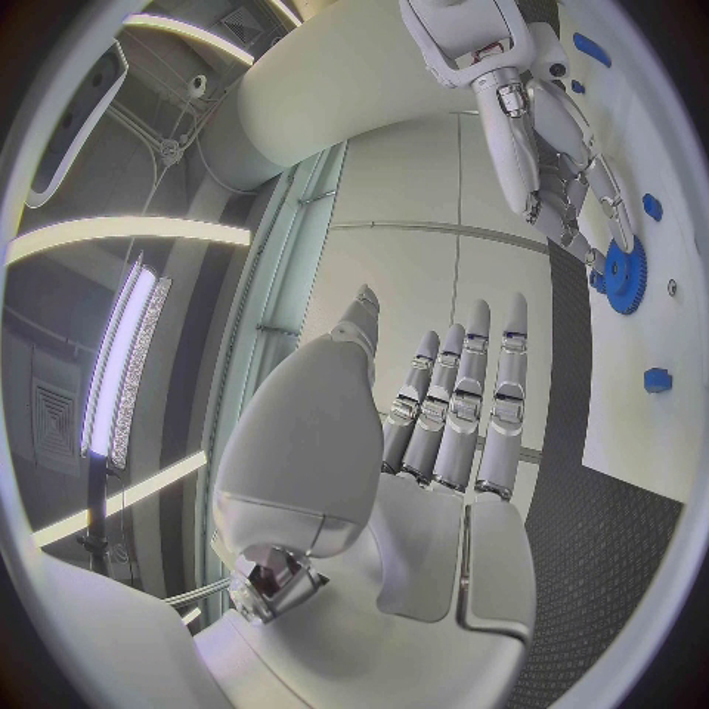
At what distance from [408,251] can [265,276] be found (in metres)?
1.555

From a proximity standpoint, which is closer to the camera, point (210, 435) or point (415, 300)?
point (415, 300)

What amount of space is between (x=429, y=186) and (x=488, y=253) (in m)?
0.481

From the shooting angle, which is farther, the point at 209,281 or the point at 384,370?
the point at 209,281

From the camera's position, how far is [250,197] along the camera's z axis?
183.9cm

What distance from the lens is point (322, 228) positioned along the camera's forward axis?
5.635 feet

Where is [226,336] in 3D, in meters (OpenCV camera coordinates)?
(-1.247, -0.171, 1.659)

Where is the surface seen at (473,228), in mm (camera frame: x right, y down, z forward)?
(584, -531, 839)

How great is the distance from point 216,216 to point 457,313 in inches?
91.65

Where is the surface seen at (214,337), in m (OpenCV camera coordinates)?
(-1.416, -0.166, 1.682)

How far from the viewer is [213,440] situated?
5.574ft

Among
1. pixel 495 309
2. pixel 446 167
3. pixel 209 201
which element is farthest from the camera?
pixel 209 201

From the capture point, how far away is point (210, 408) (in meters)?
1.624

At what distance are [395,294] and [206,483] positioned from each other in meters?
2.369

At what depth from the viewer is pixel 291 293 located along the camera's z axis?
1842mm

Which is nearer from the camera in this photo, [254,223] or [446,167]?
[446,167]

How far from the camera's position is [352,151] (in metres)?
1.274

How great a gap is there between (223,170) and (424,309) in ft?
7.019

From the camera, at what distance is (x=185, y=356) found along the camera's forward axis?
1.588 m

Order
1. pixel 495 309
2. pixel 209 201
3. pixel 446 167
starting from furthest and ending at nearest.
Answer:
pixel 209 201
pixel 446 167
pixel 495 309

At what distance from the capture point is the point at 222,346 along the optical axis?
1631 mm

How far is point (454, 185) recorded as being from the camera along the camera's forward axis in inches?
35.35

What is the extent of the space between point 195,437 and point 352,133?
2.659m
